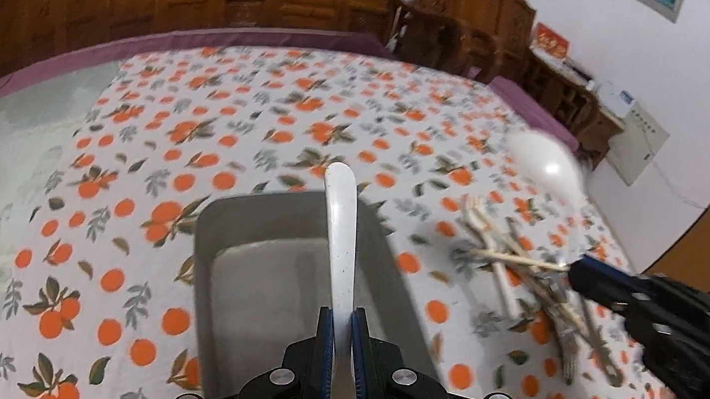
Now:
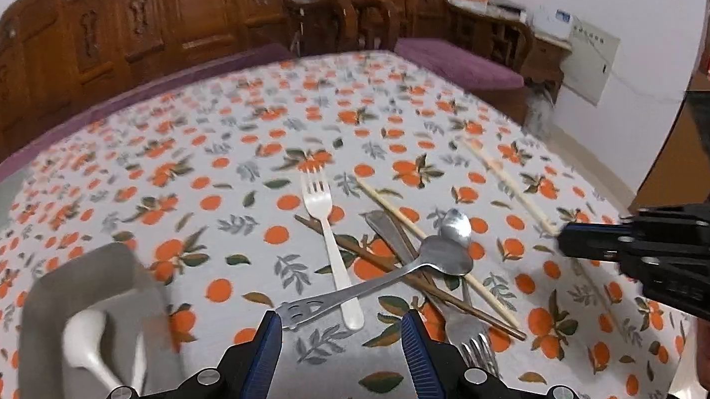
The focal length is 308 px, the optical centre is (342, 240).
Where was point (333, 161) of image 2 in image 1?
[474, 180]
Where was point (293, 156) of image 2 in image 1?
[441, 163]
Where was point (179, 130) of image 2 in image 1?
[324, 93]
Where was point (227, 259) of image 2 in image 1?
[411, 237]
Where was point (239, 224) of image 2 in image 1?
[414, 209]
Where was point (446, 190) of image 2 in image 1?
[545, 232]
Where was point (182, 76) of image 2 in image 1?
[277, 33]
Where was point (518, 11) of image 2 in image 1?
[588, 79]
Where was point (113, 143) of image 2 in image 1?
[240, 77]
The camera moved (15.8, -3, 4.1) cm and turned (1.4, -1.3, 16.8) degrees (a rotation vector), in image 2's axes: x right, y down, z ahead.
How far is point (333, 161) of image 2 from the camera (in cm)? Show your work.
Same point in image 1: (474, 180)
Lens distortion: too large to triangulate
Depth by eye ≈ 32.3 cm
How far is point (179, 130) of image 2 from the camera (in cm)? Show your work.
Same point in image 1: (324, 93)
Lens distortion: too large to triangulate
Depth by eye ≈ 37.9 cm
